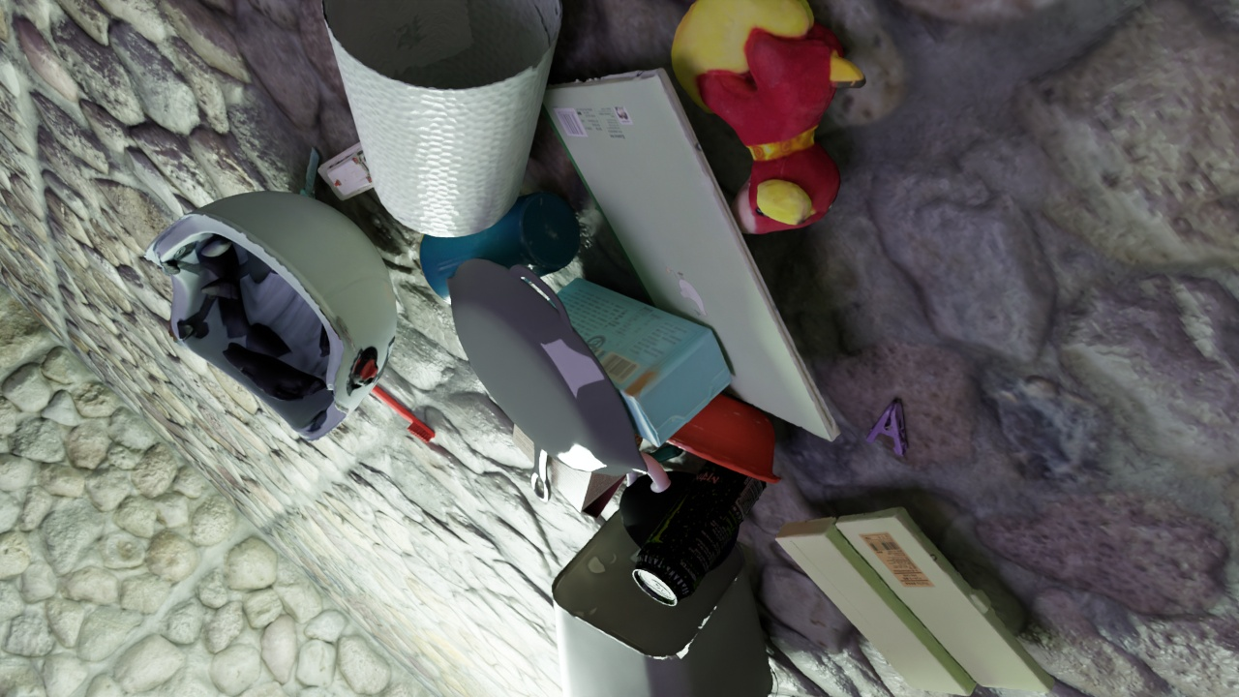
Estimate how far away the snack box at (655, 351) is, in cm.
65.5
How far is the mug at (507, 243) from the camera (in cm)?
69.1
